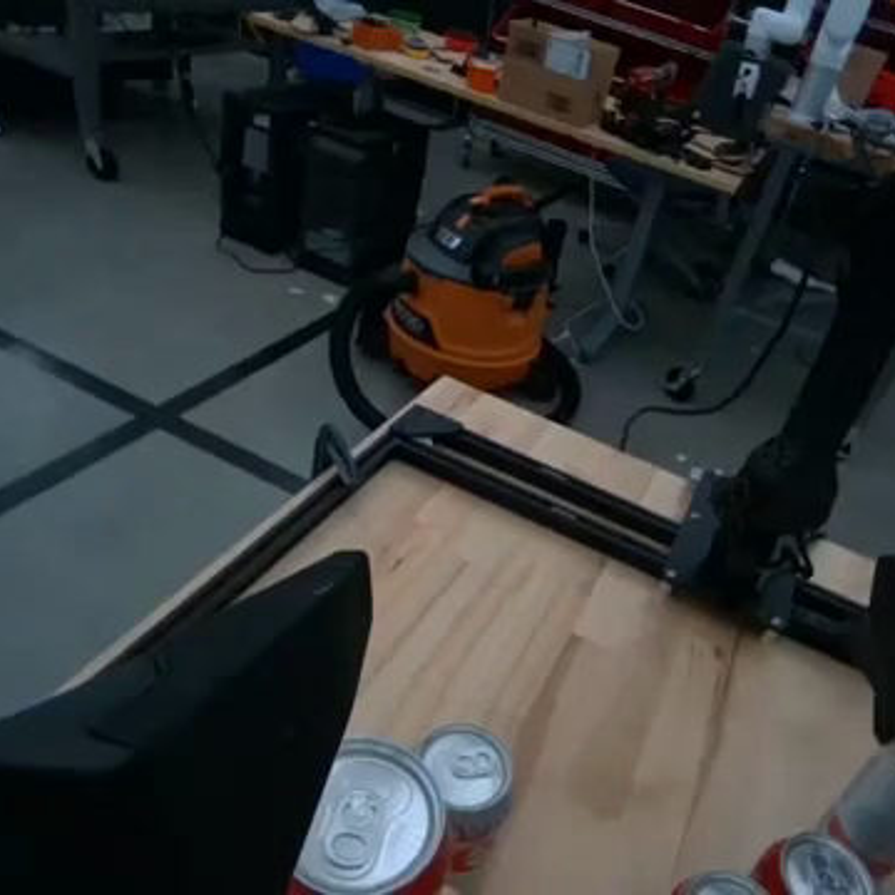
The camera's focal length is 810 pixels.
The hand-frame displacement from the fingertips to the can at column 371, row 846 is 7 centimeters to the left, 14 centimeters down and 9 centimeters forward.
